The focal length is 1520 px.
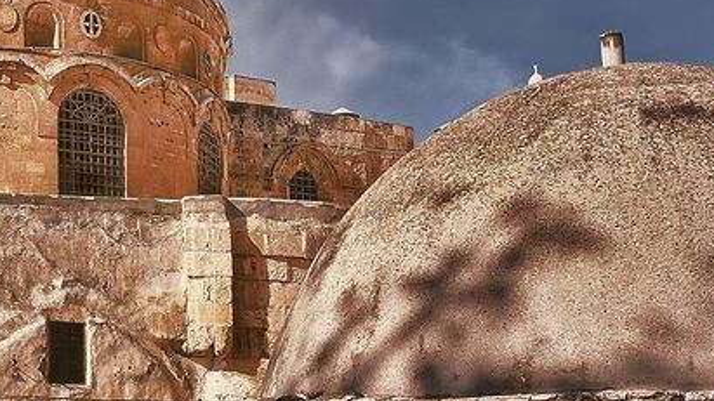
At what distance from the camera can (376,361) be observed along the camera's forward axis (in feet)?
26.1

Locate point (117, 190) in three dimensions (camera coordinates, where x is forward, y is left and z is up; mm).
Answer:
(25598, 4063, 175)

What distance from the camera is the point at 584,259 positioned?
765cm

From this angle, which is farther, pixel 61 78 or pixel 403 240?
pixel 61 78

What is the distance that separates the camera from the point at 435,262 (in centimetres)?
810

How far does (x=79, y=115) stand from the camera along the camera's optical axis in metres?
25.4

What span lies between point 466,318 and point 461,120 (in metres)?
1.92

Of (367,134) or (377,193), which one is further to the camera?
(367,134)

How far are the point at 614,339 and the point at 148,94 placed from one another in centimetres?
1947

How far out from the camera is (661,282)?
7.46 meters

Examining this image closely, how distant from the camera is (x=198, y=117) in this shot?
27.1m

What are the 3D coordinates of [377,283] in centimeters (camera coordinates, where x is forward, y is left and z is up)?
(836, -11, -46)

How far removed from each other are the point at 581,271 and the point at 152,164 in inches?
743

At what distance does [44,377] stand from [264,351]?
10.4 ft

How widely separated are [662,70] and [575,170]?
127cm

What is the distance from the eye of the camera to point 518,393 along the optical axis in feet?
23.9

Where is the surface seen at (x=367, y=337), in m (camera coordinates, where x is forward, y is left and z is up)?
(8.14, -0.05, -0.73)

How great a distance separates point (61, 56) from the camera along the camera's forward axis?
82.1 ft

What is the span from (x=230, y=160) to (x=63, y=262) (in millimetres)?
10030

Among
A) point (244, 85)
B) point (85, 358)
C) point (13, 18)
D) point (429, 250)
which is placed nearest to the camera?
point (429, 250)

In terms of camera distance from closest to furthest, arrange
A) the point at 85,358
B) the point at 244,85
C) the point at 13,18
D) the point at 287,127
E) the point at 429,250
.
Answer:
the point at 429,250
the point at 85,358
the point at 13,18
the point at 287,127
the point at 244,85

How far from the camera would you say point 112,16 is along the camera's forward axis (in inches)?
1022

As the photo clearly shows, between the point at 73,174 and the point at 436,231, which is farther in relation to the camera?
the point at 73,174
